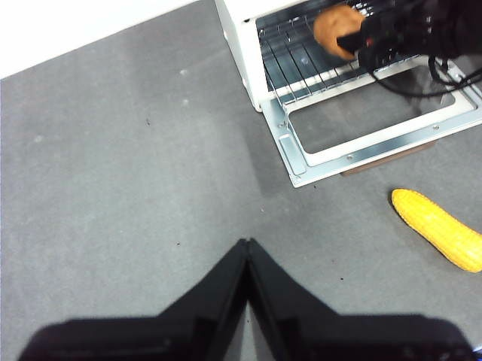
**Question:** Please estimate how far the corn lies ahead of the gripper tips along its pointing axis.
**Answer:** 24.1 centimetres

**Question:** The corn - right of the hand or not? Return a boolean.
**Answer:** True

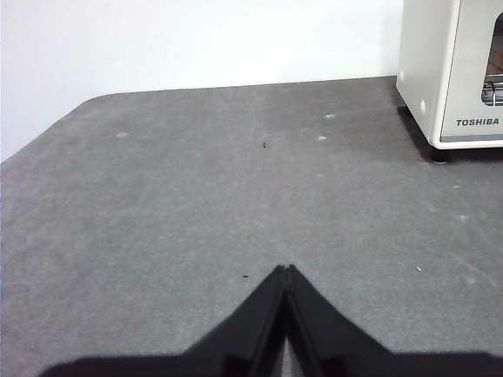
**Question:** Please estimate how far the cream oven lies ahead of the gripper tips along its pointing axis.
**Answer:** 28.1 centimetres

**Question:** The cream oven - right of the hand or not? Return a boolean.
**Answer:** True

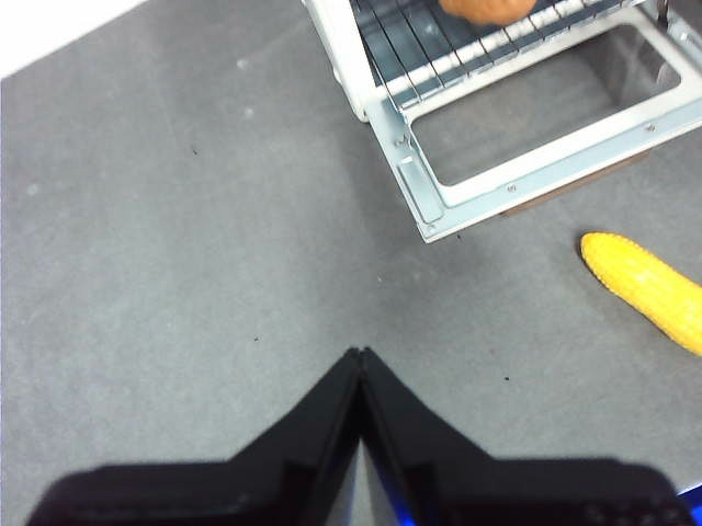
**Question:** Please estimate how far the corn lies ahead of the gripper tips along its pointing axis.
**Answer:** 23.3 centimetres

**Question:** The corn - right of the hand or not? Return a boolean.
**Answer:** True

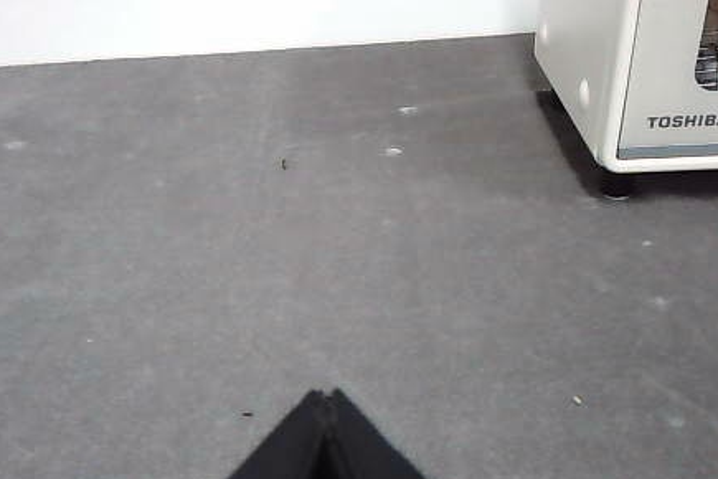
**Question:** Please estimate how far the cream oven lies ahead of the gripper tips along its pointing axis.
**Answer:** 28.1 centimetres

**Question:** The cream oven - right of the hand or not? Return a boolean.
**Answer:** True

